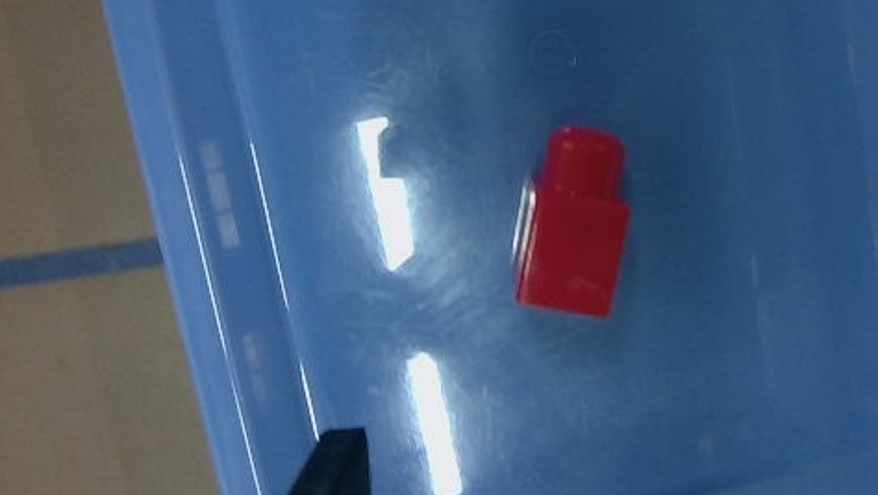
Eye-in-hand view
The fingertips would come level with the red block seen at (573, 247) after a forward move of 118 mm.
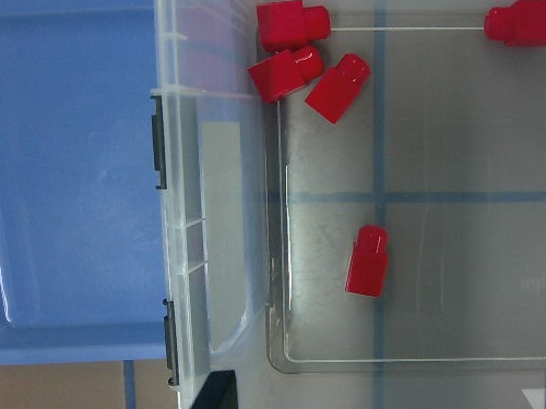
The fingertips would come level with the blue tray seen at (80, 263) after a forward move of 300 mm.
